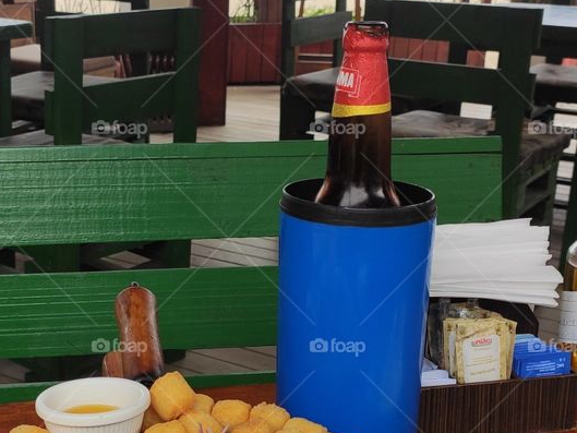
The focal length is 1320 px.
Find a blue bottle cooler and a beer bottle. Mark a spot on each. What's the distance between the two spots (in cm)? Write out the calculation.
Blue bottle cooler: at (356, 315), depth ≈ 94.2 cm
Beer bottle: at (361, 123), depth ≈ 93.0 cm
Gap across the image ≈ 13.5 cm
Depth gap = 94.2 − 93.0 = 1.2 cm
Straight-line distance = √(gap across the image² + depth gap²) = √(13.5² + 1.2²) = 13.6 cm
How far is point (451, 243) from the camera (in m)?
1.11
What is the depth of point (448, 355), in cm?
107.6
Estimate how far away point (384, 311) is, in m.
0.94
